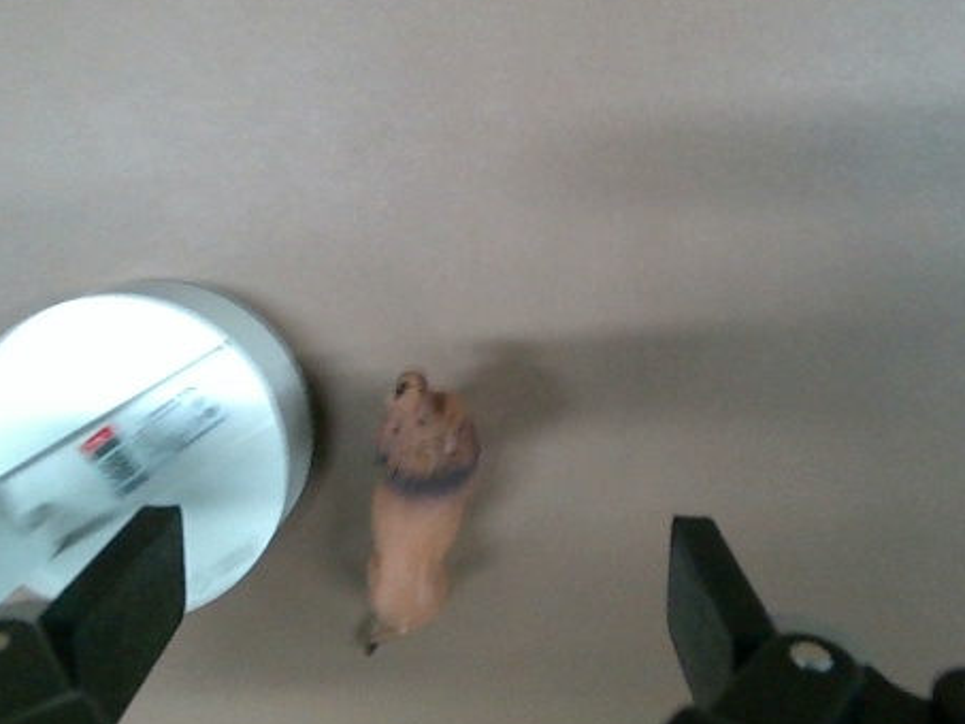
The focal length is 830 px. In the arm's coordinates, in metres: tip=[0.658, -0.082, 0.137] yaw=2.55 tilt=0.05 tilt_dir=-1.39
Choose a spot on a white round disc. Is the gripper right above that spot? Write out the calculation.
White round disc: at (143, 422)
Where the gripper would land: (455, 442)
Gap right in the picture ≈ -0.113 m
Gap up in the picture ≈ -0.005 m (as if seen from straight overhead; perspective puts the point's pixel above the landing spot)
Picture right, in the arm's axes = (cos(yaw), sin(yaw)) = (cos(2.55), sin(2.55)) = (-0.830, 0.558)
Picture up, in the arm's axes = (-sin(yaw), cos(yaw)) = (-0.558, -0.830)
Move = gap right × picture right + gap up × picture up = -0.113 × (-0.830, 0.558) + (-0.005) × (-0.558, -0.830) = (0.097, -0.059) m
New position = tip + move = (0.658, -0.082) + (0.097, -0.059) = (0.755, -0.141) m
Length of the move = √(0.097² + (-0.059)²) = 0.114 m
Lined up (within 0.02 m)? 0.114 ≥ 0.02, so no
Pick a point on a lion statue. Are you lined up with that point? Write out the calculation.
Lion statue: at (424, 499)
Where the gripper would land: (455, 442)
Gap right in the picture ≈ -0.009 m
Gap up in the picture ≈ -0.018 m
Picture right, in the arm's axes = (cos(yaw), sin(yaw)) = (cos(2.55), sin(2.55)) = (-0.830, 0.558)
Picture up, in the arm's axes = (-sin(yaw), cos(yaw)) = (-0.558, -0.830)
Move = gap right × picture right + gap up × picture up = -0.009 × (-0.830, 0.558) + (-0.018) × (-0.558, -0.830) = (0.018, 0.010) m
New position = tip + move = (0.658, -0.082) + (0.018, 0.010) = (0.676, -0.072) m
Length of the move = √(0.018² + 0.010²) = 0.021 m
Lined up (within 0.02 m)? 0.021 ≥ 0.02, so no
